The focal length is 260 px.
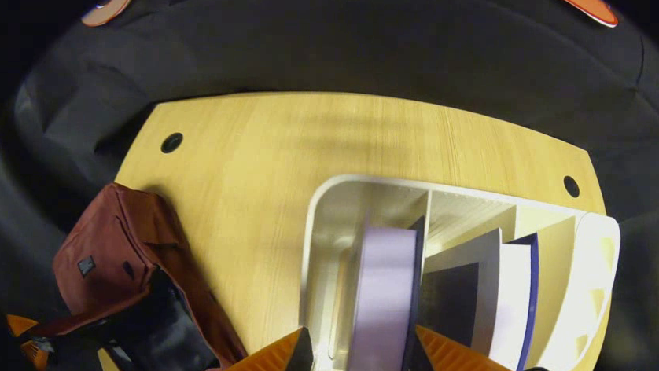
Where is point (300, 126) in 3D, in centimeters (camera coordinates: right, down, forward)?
(-5.5, -12.6, 45.6)

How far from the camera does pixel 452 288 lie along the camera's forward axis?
0.155m

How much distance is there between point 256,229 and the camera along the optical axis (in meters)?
0.369

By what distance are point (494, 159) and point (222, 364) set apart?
0.580 metres

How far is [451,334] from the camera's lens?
0.432ft

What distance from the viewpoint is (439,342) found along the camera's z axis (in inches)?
3.76

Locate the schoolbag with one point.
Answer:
(112, 257)

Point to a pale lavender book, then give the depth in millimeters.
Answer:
(379,304), 107 millimeters

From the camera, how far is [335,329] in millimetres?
292

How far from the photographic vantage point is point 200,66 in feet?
1.212

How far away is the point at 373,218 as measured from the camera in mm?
264

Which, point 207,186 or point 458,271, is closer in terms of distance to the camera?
point 458,271

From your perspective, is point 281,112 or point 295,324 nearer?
point 295,324

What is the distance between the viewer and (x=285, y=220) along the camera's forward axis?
0.374 m

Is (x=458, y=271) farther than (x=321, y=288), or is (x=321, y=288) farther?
(x=321, y=288)

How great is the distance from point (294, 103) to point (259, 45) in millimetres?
173

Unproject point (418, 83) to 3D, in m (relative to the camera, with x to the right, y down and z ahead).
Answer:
(0.151, -0.211, 0.397)

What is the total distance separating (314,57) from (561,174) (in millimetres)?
572

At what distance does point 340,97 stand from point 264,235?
13.17 inches
